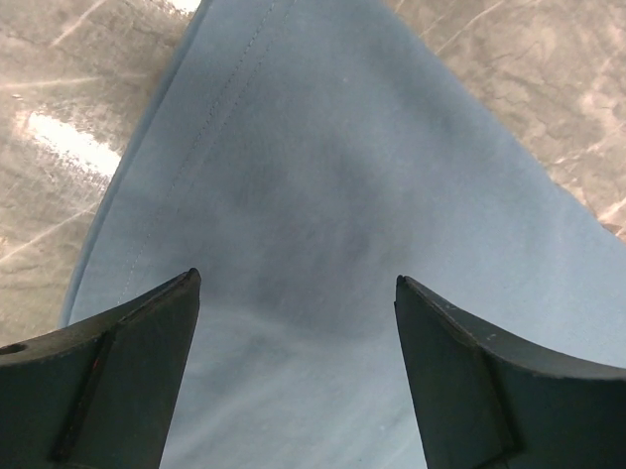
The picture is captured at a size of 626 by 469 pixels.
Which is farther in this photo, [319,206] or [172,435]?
[172,435]

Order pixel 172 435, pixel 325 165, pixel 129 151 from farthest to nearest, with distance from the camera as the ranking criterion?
pixel 172 435, pixel 325 165, pixel 129 151

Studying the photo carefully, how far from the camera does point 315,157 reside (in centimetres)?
16.1

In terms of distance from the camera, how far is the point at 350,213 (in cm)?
17.6

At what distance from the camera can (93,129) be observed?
13.7 cm

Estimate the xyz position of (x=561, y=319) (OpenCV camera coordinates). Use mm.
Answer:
(158, 54, 245)

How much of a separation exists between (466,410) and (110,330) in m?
0.08

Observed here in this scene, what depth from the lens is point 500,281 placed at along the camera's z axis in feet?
0.71

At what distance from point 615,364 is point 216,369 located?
0.933 ft

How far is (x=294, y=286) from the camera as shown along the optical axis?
0.607 feet

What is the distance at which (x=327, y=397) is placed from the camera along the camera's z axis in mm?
222

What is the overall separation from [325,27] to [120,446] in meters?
0.14

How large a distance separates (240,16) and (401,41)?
0.06 metres

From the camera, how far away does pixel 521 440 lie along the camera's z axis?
6.3 cm

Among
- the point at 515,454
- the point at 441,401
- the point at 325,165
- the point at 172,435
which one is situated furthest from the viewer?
the point at 172,435

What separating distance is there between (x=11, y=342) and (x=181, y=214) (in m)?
0.09

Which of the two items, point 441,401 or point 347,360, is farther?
point 347,360

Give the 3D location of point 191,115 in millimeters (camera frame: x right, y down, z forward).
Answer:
(-45, -44, 143)

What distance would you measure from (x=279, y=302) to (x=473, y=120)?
122 mm

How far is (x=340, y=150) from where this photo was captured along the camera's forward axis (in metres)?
0.16

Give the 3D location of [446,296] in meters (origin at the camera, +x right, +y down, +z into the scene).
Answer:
(0.073, 0.034, 0.212)

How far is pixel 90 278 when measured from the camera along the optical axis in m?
0.16
